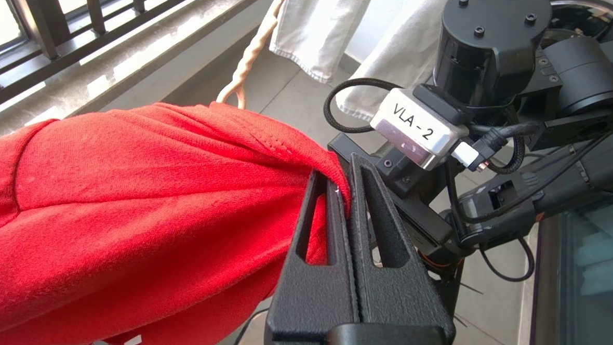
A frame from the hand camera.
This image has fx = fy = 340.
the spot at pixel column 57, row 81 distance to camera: 30.8in
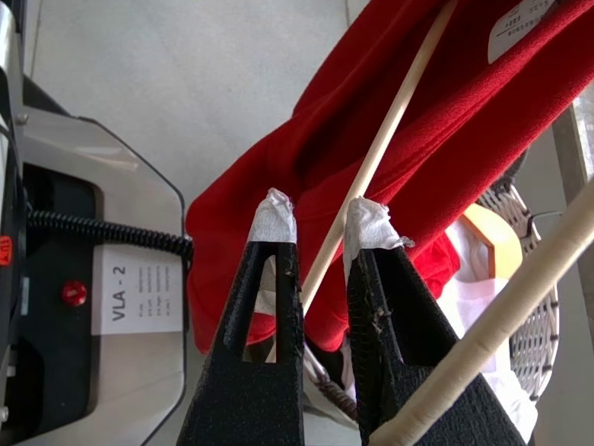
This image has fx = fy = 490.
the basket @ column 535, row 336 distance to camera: 23.8in
